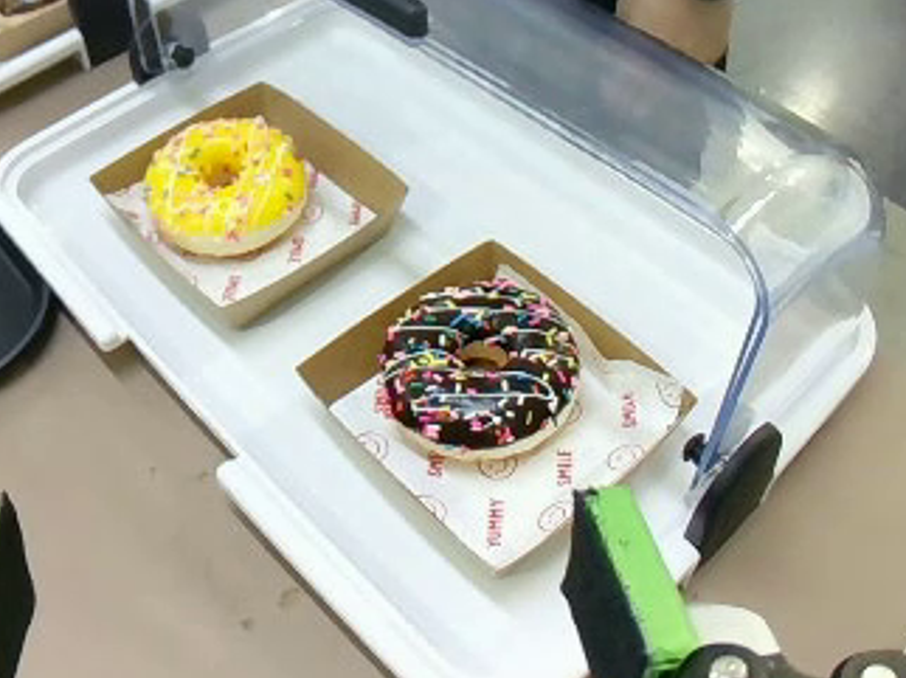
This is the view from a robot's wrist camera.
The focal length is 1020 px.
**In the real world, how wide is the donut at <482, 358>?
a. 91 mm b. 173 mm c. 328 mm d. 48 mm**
a.

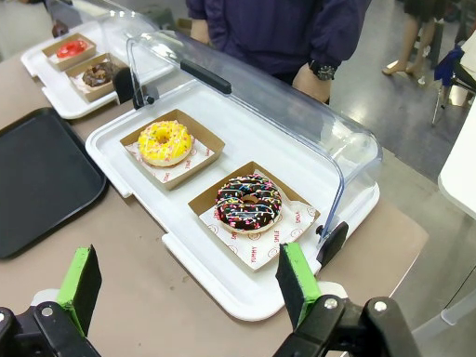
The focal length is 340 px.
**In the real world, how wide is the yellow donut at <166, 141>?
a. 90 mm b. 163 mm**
a.

